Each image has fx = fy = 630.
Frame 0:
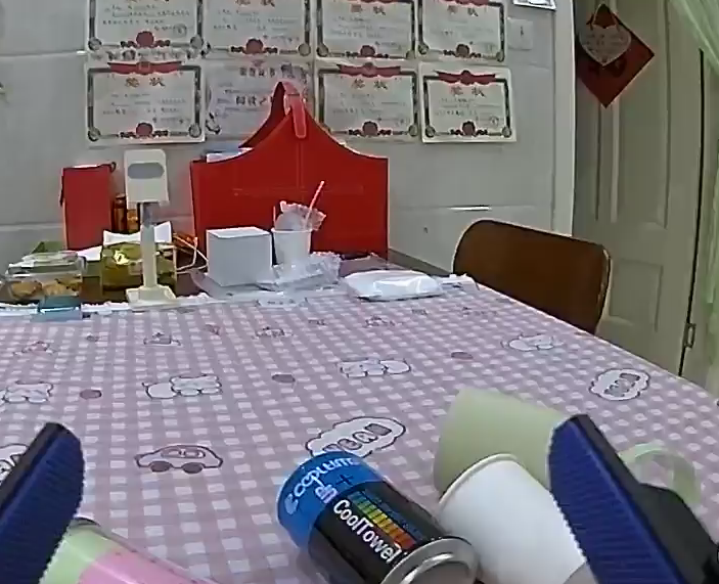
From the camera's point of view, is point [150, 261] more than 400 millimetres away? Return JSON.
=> {"estimate": true}
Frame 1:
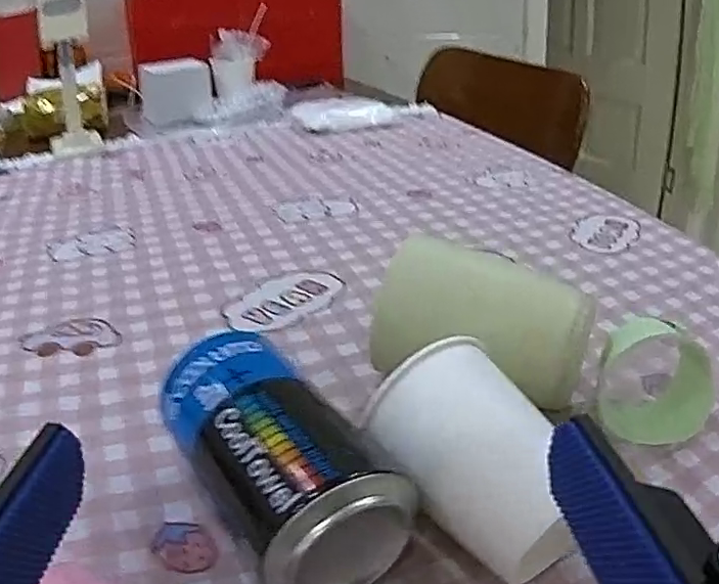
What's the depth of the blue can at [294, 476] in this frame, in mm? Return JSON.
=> {"estimate_mm": 204}
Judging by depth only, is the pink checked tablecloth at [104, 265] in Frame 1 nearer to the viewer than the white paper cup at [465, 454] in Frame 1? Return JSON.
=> {"estimate": false}
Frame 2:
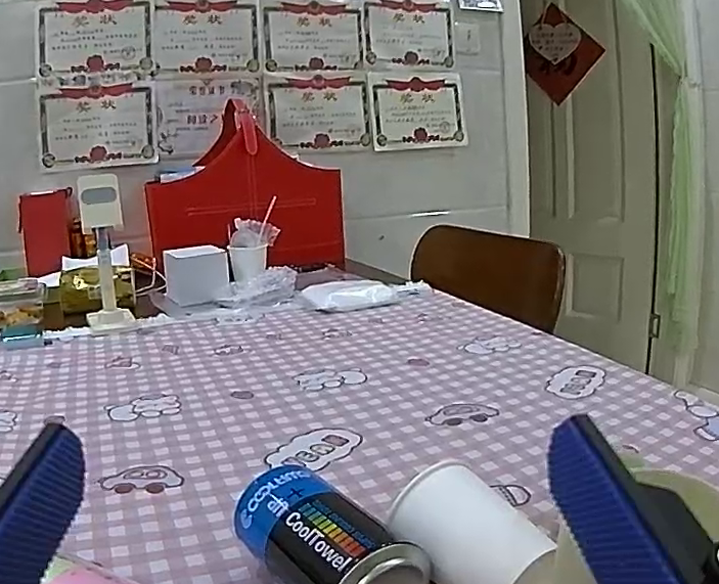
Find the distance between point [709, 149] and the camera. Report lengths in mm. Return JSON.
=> {"estimate_mm": 2130}
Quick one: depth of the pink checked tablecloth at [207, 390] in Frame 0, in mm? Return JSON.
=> {"estimate_mm": 620}
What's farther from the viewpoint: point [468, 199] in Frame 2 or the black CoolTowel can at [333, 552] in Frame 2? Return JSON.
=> {"estimate": "point [468, 199] in Frame 2"}
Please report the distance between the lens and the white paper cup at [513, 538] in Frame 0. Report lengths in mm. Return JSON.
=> {"estimate_mm": 306}
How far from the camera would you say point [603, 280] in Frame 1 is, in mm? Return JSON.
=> {"estimate_mm": 462}
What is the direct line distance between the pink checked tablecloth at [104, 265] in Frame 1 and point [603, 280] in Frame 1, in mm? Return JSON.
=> {"estimate_mm": 394}
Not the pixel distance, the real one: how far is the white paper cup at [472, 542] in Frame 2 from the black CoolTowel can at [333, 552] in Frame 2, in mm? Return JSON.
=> {"estimate_mm": 75}
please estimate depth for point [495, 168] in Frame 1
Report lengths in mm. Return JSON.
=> {"estimate_mm": 702}
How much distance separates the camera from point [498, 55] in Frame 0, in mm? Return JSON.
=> {"estimate_mm": 1604}
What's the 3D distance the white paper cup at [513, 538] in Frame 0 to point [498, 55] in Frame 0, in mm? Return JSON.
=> {"estimate_mm": 1536}
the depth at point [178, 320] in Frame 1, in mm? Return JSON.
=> {"estimate_mm": 411}
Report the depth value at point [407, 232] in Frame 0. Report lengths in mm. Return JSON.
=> {"estimate_mm": 1625}
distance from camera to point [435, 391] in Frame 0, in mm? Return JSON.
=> {"estimate_mm": 628}
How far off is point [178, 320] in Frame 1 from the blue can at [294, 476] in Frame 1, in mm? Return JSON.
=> {"estimate_mm": 234}
